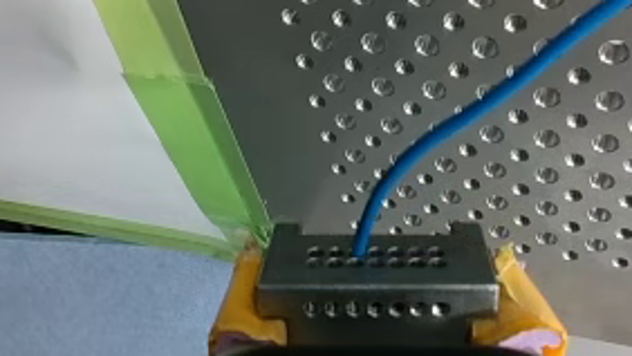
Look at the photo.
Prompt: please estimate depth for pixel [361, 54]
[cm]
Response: 24.8 centimetres

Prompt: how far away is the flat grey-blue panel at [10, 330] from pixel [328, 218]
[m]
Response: 0.341 metres

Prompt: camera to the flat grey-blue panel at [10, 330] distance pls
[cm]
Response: 55.2 centimetres

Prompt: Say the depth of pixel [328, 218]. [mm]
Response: 338 millimetres

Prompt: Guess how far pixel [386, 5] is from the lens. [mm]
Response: 227 millimetres

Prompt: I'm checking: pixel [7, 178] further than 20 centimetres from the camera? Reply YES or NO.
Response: YES

